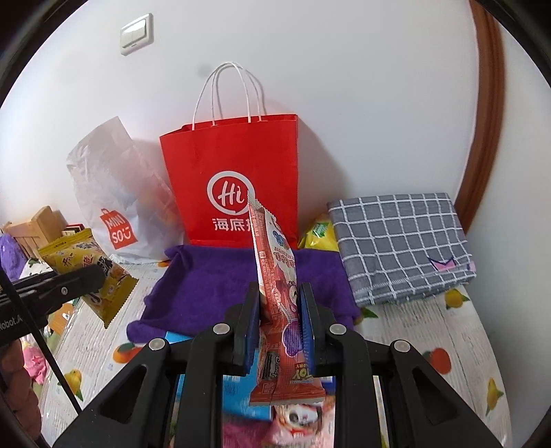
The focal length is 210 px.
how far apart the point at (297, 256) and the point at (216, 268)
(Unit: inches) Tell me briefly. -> approx 6.5 inches
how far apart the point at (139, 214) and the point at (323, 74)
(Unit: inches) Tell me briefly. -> approx 16.9 inches
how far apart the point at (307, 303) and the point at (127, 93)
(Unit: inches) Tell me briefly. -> approx 20.8 inches
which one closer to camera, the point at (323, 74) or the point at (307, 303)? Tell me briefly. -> The point at (307, 303), I think.
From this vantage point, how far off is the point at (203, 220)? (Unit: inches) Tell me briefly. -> Around 15.1 inches.
